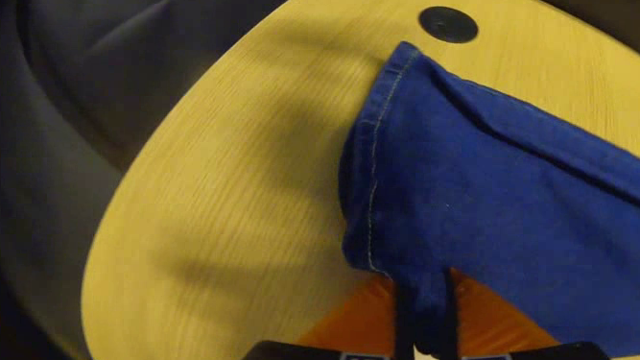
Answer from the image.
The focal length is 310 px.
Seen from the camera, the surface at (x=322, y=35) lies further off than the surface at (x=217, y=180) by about 0.029 m.
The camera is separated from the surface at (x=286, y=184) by 0.180 m.
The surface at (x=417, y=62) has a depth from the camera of 0.185 m.
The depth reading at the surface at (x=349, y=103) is 0.192 m.
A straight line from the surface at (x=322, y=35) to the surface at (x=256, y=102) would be 0.081 m long.
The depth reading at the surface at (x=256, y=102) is 0.201 m.
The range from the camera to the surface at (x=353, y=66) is 0.202 m.
